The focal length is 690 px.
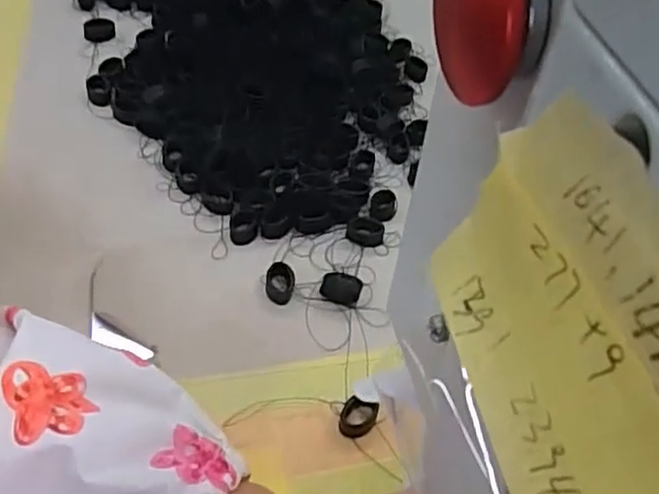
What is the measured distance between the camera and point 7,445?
21.2 cm

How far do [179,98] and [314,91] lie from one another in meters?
0.088

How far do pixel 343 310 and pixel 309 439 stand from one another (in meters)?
0.071

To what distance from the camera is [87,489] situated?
0.710ft

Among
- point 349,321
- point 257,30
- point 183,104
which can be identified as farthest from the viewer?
point 257,30

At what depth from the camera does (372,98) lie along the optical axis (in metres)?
0.459

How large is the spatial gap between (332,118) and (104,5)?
0.194 metres

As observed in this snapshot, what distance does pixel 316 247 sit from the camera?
14.77 inches

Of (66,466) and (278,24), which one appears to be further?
(278,24)

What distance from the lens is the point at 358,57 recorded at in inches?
19.14

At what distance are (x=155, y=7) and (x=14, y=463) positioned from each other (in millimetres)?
382

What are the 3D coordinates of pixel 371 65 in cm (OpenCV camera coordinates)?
(2.9, -12.6, 47.9)

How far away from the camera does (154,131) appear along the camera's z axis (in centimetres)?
42.6

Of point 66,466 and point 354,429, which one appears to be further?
point 354,429

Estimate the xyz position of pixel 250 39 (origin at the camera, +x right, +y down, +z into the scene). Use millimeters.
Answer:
(-54, -143, 478)

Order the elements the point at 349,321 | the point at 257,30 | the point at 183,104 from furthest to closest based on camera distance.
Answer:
the point at 257,30, the point at 183,104, the point at 349,321

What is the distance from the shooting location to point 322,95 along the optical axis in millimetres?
458

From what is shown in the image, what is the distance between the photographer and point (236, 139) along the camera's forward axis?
40.6 cm

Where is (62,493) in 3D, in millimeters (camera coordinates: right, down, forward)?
(-83, 76, 216)

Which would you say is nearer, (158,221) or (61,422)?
(61,422)

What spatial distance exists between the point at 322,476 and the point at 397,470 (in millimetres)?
32

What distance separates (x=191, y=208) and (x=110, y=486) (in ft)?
0.651

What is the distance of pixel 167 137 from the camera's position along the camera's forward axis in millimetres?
423
